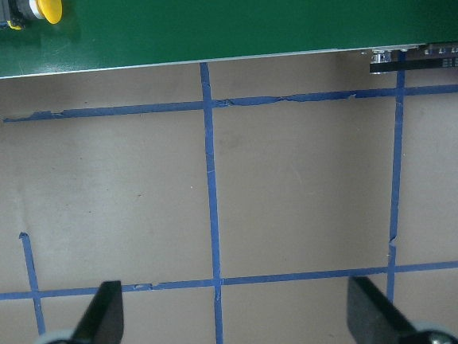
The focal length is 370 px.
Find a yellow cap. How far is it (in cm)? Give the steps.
Pixel: (48, 1)
Opposite edges: (36, 1), (60, 1)
Size in pixels = 60 - 36 = 24 px
Actual size: about 2.3 cm
Depth = focal length * actual size / size in pixels = 370 * 2.3 / 24 = 35.5 cm
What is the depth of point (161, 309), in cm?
50.6
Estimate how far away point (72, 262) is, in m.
0.489
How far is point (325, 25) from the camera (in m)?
0.364
